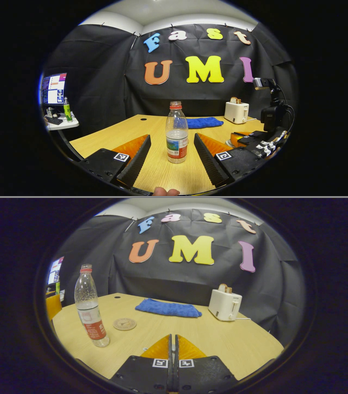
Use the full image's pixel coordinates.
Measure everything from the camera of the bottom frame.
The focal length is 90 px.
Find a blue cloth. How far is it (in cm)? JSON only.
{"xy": [168, 308], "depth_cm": 47.8}
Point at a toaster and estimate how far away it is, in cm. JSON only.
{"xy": [224, 304], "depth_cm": 40.2}
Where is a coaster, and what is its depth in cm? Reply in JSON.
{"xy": [124, 324], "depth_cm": 28.5}
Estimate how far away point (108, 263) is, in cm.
83.8
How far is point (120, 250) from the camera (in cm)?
83.8
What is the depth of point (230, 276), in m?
0.541
